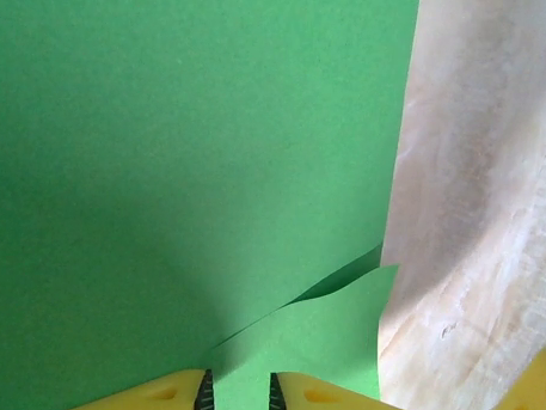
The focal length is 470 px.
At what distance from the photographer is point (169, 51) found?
6.7 cm

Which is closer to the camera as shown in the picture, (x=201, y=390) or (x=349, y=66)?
(x=201, y=390)

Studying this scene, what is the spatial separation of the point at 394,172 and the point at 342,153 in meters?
0.028

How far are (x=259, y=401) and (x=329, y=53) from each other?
0.256 ft

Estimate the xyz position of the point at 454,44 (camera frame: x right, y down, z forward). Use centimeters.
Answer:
(4.9, -4.4, 13.3)

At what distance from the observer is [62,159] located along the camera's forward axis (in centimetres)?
6.0

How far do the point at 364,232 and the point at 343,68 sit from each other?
44mm

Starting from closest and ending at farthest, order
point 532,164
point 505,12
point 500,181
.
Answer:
point 505,12
point 500,181
point 532,164

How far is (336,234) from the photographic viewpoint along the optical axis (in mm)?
113

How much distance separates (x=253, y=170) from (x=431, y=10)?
6.8 cm

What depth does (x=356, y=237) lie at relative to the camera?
0.120 m

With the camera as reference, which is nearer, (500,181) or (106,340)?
(106,340)

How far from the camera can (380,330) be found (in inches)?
5.91

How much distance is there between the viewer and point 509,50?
0.164 m

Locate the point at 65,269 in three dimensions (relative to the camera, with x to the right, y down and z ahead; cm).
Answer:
(-2.9, 0.9, 6.4)

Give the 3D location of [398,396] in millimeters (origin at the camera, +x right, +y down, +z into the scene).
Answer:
(48, 73, 179)

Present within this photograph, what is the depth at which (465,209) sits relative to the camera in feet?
0.572

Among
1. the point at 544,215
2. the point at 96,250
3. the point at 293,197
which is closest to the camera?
the point at 96,250

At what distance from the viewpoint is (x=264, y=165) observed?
88mm

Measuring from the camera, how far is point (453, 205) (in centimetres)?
16.5

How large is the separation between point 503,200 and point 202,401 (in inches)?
6.67

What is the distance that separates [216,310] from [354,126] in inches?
2.00

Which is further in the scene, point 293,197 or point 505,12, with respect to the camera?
point 505,12
